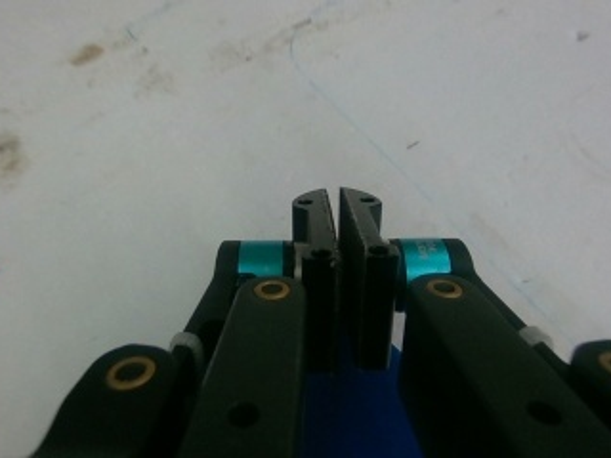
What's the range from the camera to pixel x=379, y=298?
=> 8.7cm
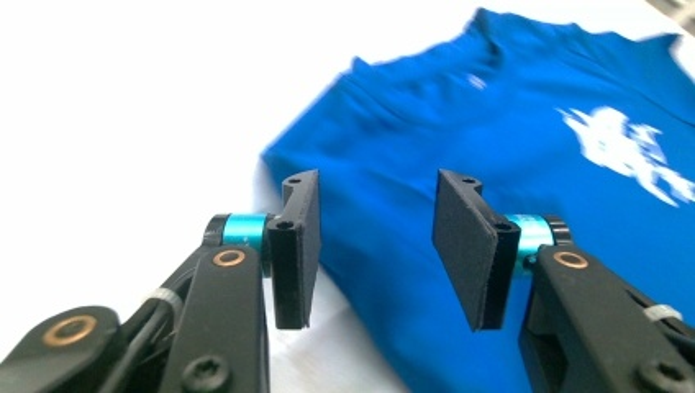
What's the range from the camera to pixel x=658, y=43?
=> 31.3cm
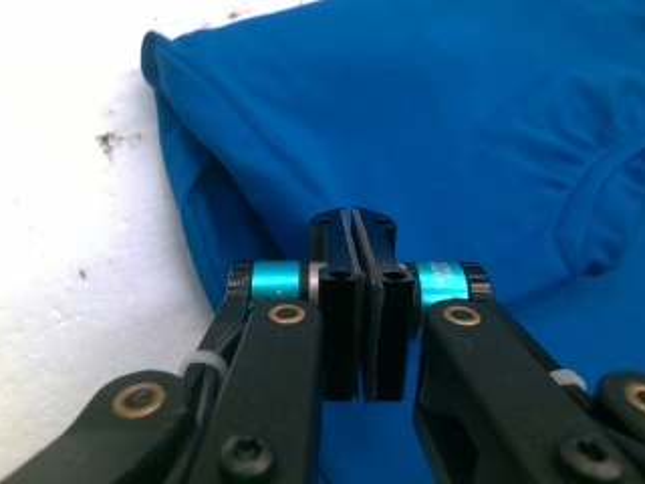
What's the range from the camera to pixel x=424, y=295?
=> 8.5cm
